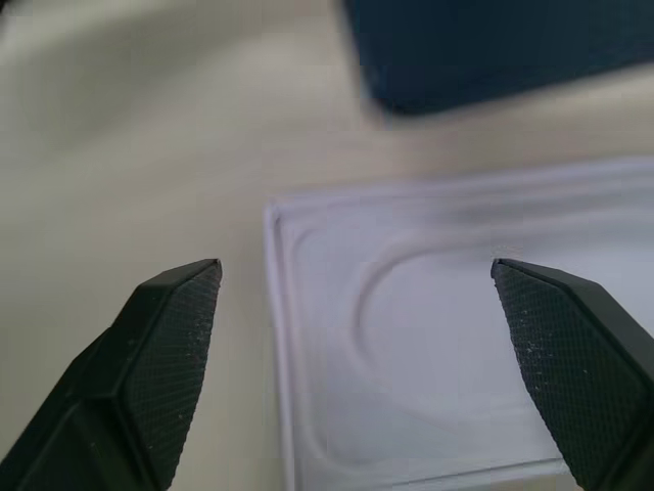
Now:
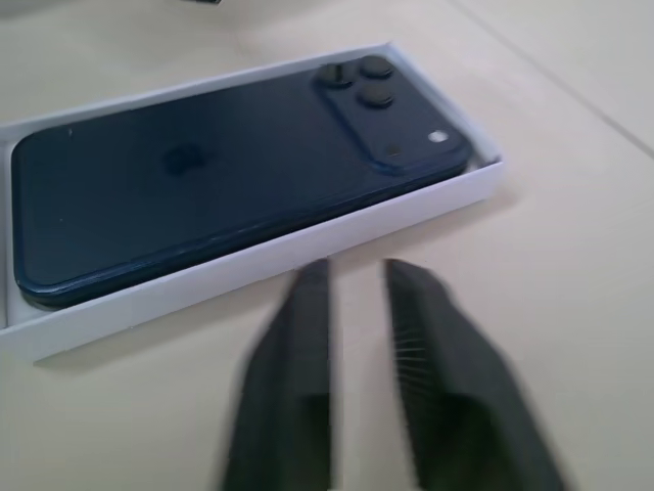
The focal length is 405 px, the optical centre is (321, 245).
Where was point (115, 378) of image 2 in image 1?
out of view
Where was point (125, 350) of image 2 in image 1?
out of view
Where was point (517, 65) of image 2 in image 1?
out of view
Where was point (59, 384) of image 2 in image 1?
out of view
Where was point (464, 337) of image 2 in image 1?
on the gripper
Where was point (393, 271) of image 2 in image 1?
on the gripper
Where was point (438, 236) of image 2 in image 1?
out of view
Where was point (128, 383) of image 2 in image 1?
out of view
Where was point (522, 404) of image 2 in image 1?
on the gripper
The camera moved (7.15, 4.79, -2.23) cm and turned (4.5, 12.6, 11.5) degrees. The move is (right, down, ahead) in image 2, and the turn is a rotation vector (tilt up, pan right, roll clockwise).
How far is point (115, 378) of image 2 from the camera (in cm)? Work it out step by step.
In image 1: out of view, so can't triangulate
Depth by eye ≈ 12.0 cm
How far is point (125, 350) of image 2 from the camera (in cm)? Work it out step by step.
In image 1: out of view, so can't triangulate
Depth by eye ≈ 12.5 cm
